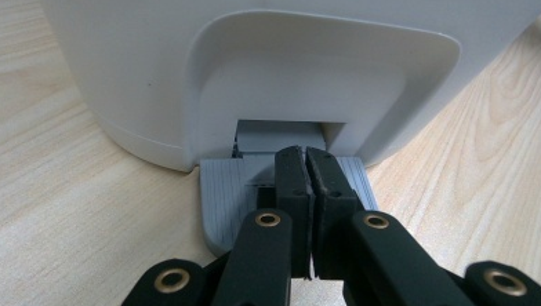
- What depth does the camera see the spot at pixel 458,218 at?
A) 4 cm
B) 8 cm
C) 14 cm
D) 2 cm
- C
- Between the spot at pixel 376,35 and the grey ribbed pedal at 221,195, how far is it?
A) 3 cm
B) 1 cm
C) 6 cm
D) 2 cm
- C
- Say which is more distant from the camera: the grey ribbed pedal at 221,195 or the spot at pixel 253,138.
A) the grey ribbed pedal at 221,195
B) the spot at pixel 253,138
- B
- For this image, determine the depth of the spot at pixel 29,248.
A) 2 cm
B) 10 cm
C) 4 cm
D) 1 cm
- B
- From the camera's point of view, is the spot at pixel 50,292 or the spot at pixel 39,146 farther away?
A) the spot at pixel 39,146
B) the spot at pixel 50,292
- A
